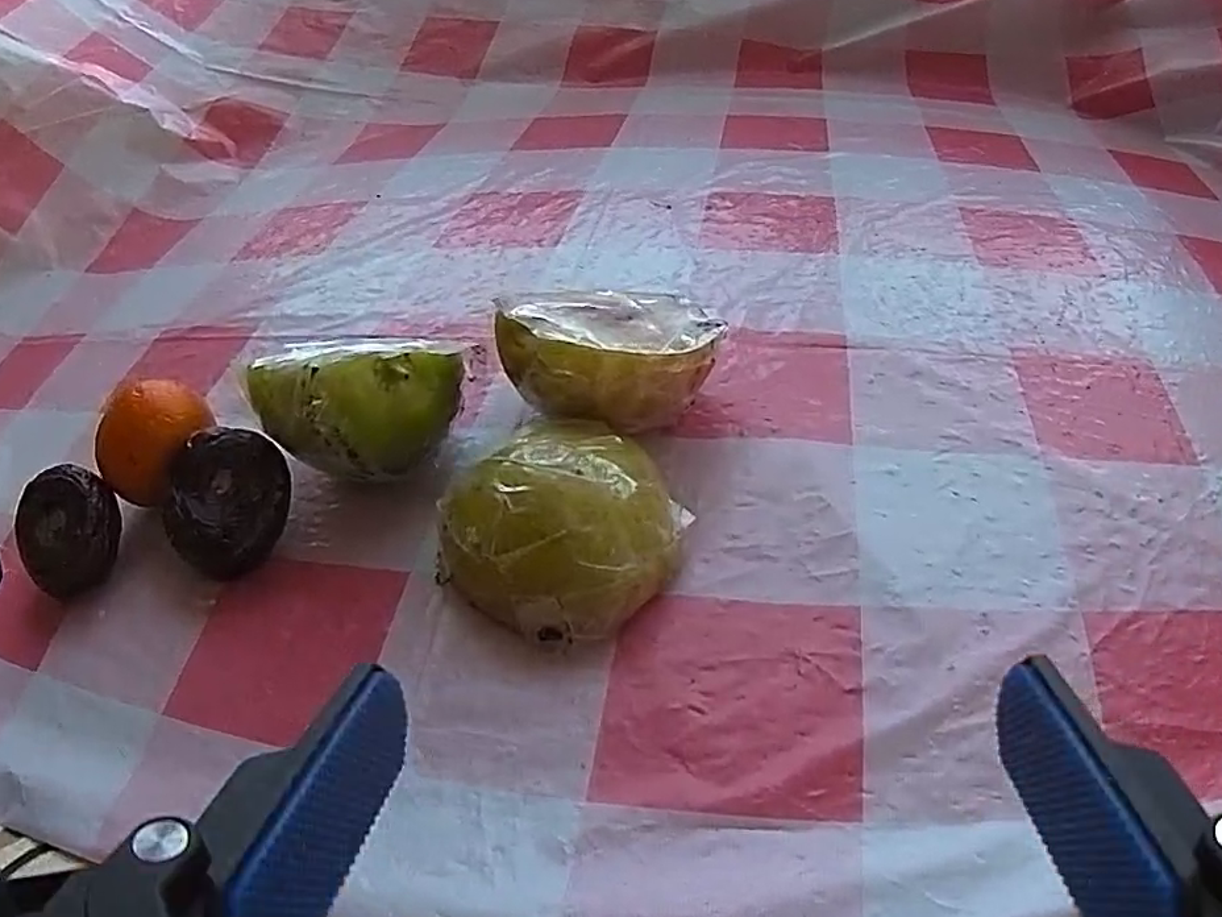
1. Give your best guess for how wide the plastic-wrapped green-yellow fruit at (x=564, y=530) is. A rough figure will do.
Approx. 6 centimeters.
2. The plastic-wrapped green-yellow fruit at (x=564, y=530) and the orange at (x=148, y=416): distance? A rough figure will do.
Approx. 14 centimeters.
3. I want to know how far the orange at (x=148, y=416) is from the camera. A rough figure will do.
Approx. 20 centimeters.
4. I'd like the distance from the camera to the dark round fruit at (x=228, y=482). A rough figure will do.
Approx. 20 centimeters.
